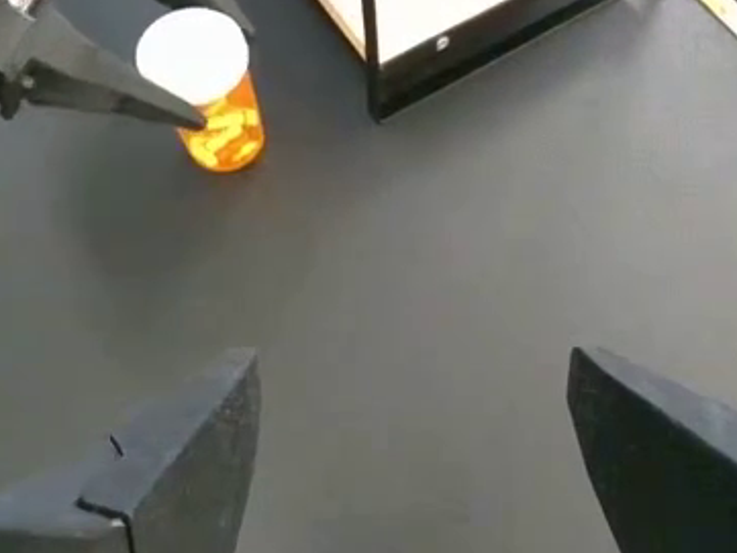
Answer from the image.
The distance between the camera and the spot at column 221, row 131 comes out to 12.0 inches.
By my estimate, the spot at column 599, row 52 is 14.3 inches from the camera.
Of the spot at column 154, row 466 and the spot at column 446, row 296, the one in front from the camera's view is the spot at column 154, row 466.
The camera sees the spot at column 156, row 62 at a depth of 11.0 inches.
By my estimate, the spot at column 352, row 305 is 12.5 inches from the camera.
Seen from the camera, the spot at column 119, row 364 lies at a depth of 12.2 inches.
